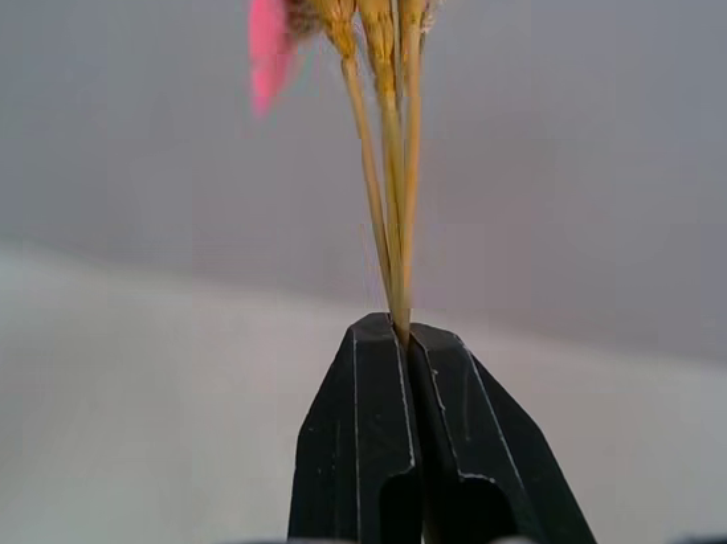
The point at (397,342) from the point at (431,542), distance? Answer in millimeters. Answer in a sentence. The distance from the point at (397,342) to the point at (431,542) is 28 millimeters.
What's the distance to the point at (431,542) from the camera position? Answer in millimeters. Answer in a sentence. The point at (431,542) lies at roughly 64 millimeters from the camera.
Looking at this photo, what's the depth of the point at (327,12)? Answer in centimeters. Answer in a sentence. Measured from the camera, the point at (327,12) is 9.8 centimeters away.
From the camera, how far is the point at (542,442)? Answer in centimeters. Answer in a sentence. The depth of the point at (542,442) is 6.5 centimeters.
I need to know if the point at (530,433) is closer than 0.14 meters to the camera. Yes
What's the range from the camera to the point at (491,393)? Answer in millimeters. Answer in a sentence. In this image, the depth of the point at (491,393) is roughly 70 millimeters.
